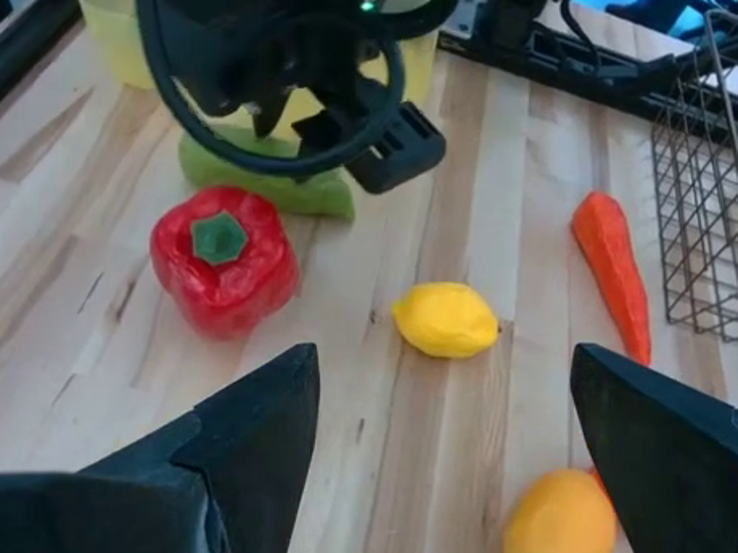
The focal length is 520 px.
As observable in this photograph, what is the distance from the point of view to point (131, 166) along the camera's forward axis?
387 mm

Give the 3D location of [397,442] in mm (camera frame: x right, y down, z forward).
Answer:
(18, 102, 318)

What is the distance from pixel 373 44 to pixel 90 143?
0.796 ft

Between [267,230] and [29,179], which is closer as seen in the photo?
[267,230]

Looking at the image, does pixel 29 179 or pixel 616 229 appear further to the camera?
pixel 616 229

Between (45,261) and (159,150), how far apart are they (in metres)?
0.115

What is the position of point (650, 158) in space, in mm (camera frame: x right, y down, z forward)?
(289, -121, 515)

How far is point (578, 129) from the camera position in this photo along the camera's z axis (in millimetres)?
517

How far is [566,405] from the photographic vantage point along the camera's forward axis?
1.155ft

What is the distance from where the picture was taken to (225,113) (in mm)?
237

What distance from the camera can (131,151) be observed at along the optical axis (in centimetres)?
39.4

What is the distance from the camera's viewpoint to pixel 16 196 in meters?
0.356

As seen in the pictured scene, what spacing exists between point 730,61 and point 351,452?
508mm

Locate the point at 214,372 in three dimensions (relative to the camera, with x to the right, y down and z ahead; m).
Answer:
(-0.093, 0.058, 0.320)

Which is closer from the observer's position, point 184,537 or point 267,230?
point 184,537

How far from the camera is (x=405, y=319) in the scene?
1.094 ft

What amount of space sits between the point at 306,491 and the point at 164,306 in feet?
0.475

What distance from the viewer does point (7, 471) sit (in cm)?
27.4

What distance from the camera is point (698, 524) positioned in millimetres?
66

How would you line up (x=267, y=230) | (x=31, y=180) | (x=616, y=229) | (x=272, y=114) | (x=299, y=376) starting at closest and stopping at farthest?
(x=299, y=376) < (x=267, y=230) < (x=272, y=114) < (x=31, y=180) < (x=616, y=229)

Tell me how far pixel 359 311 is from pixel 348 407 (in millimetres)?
68

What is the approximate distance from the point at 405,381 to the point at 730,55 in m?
0.455

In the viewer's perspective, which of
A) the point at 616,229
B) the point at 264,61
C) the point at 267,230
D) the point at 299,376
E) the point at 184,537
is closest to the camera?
the point at 184,537
